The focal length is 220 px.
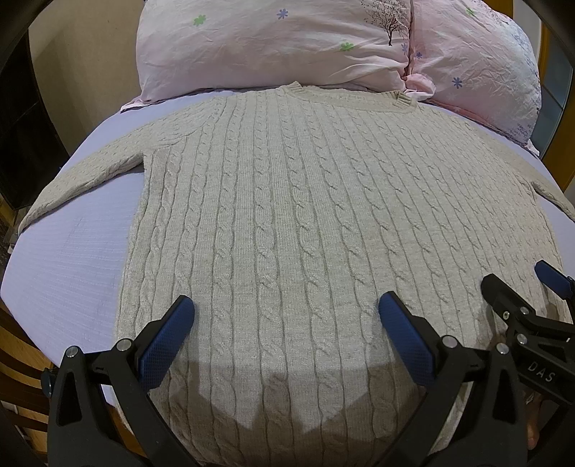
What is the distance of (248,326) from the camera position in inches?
4.23

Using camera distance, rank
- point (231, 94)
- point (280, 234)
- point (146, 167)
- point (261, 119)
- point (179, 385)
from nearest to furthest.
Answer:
1. point (179, 385)
2. point (280, 234)
3. point (146, 167)
4. point (261, 119)
5. point (231, 94)

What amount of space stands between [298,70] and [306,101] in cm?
10.0

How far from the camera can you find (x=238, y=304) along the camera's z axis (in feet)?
0.374

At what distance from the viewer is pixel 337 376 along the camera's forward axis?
0.091m

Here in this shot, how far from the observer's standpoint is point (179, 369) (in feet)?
0.299

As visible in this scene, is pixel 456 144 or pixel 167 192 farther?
pixel 456 144

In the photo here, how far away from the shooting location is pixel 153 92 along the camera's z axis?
1.059 feet

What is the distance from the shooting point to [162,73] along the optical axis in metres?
0.289

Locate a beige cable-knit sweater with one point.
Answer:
(287, 215)

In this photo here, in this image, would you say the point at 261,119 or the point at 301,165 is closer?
the point at 301,165

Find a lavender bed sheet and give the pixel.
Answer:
(72, 259)

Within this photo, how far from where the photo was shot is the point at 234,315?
110mm

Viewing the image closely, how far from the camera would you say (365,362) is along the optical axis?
3.72 inches

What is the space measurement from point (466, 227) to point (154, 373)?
0.223 meters

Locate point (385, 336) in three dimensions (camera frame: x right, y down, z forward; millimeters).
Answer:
(54, 54, 102)

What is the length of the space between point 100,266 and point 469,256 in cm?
28.7

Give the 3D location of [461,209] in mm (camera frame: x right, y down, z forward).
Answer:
(157, -23, 151)

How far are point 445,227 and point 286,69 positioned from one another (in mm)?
338
